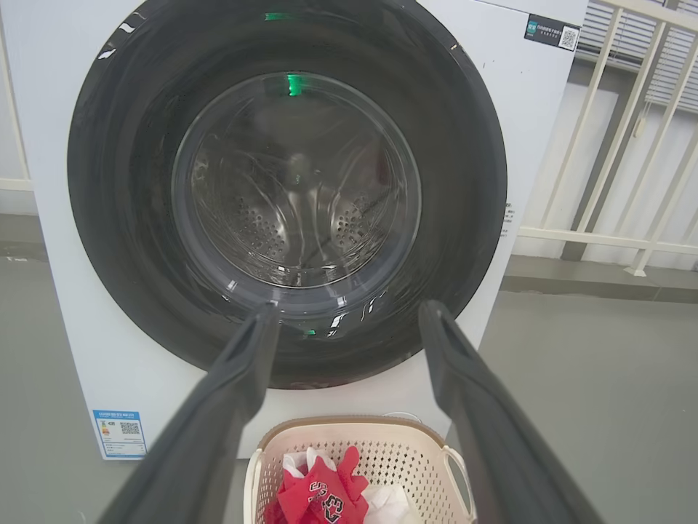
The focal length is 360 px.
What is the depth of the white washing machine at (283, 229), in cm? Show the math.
True size ≈ 57.7 cm
Endpoints: (43, 229), (516, 229)
Apparent size = 516 − 43 = 473 px
Depth = focal length × true size ÷ apparent size = 360 × 57.7 ÷ 473 = 43.9 cm
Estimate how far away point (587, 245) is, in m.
1.61
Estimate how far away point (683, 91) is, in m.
1.19
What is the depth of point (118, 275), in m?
0.39
